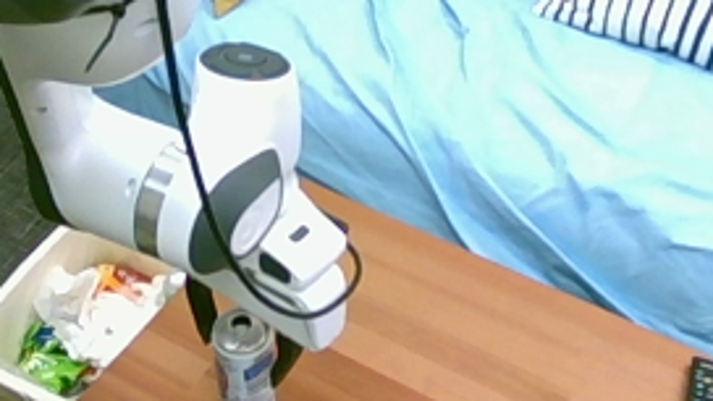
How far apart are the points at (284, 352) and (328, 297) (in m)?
0.101
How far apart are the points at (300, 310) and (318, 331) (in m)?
0.023
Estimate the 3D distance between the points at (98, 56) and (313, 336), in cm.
39.5
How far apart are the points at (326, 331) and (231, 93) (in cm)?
23.6
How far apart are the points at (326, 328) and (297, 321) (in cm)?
2.7
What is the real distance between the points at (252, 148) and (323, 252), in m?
0.132
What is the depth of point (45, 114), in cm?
69.1
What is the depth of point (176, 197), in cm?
72.1
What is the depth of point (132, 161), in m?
0.737
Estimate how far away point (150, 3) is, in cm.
52.6
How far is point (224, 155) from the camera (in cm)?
73.2
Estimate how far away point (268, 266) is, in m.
0.843
